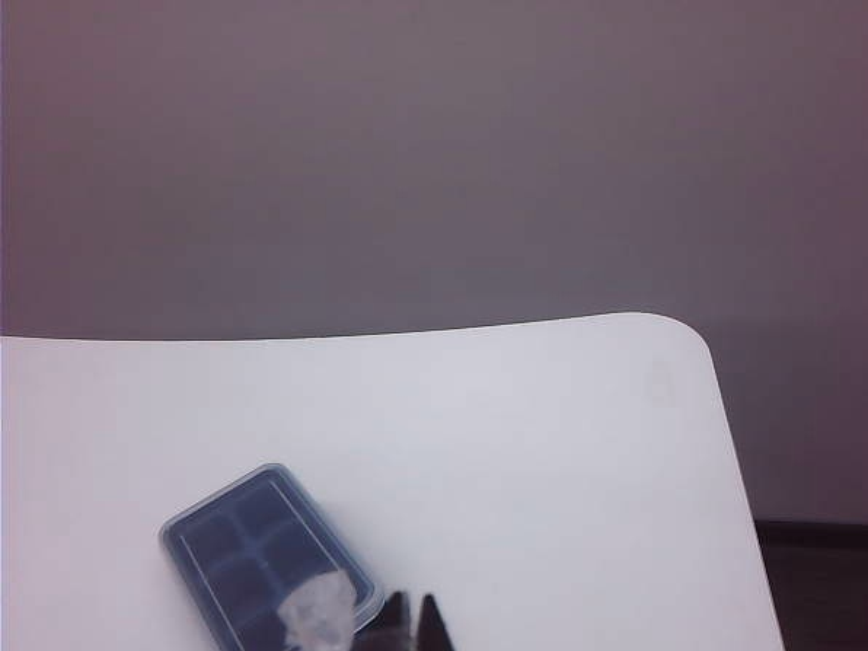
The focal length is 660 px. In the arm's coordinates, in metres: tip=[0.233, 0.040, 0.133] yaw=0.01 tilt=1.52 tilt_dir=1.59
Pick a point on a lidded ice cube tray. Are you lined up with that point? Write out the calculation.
Lidded ice cube tray: at (258, 570)
Going straight down, the gripper lands: below the image
Error right in the image ≈ -0.110 m
Error up in the image ≈ 0.131 m
Image right, in the arm's axes = (cos(yaw), sin(yaw)) = (cos(0.01), sin(0.01)) = (1.000, 0.010)
Image up, in the arm's axes = (-sin(yaw), cos(yaw)) = (-0.010, 1.000)
Move = error right × image right + error up × image up = -0.110 × (1.000, 0.010) + 0.131 × (-0.010, 1.000) = (-0.111, 0.130) m
New position = tip + move = (0.233, 0.040) + (-0.111, 0.130) = (0.122, 0.170) m
Length of the move = √((-0.111)² + 0.130²) = 0.171 m
Lined up (within 0.02 m)? 0.171 ≥ 0.02, so no
